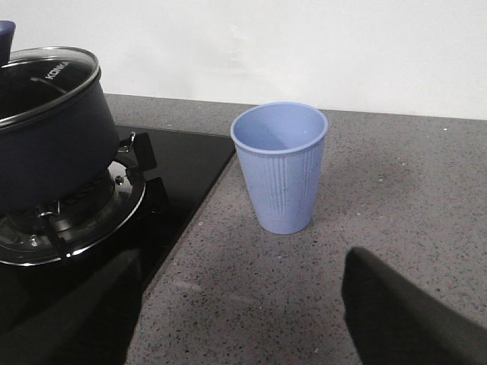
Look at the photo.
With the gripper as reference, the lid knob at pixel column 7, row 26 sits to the left.
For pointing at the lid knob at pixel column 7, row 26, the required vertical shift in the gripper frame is up.
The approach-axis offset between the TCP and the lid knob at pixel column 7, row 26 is 9.6 in.
